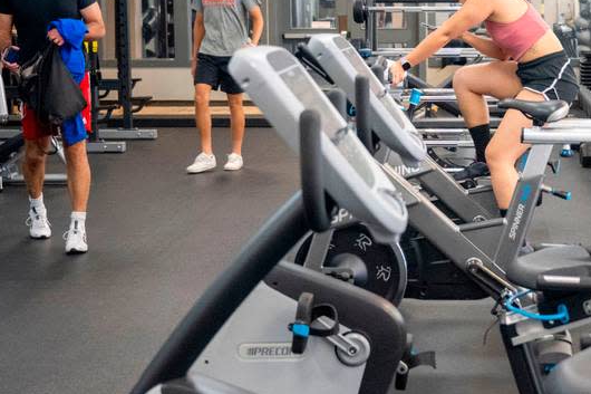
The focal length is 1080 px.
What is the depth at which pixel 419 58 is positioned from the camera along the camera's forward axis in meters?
4.38

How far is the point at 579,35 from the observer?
40.6 feet

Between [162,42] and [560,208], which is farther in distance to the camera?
[162,42]

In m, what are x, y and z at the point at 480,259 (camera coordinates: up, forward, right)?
(-0.18, 3.05, 0.53)

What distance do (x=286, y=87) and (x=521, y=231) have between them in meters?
1.75

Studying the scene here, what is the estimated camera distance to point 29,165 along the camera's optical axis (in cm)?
534

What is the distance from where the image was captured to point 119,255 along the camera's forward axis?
17.2ft

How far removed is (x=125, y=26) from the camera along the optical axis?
9212 millimetres

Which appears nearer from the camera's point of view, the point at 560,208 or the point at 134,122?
the point at 560,208

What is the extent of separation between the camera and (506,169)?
14.8 feet

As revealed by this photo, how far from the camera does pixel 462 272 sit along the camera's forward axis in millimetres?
3074

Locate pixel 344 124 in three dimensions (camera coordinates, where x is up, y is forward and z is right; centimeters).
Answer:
(12, 177, 8)

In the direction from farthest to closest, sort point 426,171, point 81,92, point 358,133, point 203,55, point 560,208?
point 203,55 → point 560,208 → point 81,92 → point 426,171 → point 358,133

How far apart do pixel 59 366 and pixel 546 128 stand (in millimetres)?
1763

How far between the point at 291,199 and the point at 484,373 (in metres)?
1.79

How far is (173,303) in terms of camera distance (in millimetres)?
4349

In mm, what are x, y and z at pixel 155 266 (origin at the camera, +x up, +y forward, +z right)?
(-306, 4984, -620)

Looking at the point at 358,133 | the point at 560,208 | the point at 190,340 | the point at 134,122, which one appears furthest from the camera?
the point at 134,122

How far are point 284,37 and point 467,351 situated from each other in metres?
9.43

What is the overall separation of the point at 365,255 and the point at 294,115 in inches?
70.0

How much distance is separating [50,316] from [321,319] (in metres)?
2.03

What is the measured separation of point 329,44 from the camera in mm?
2998
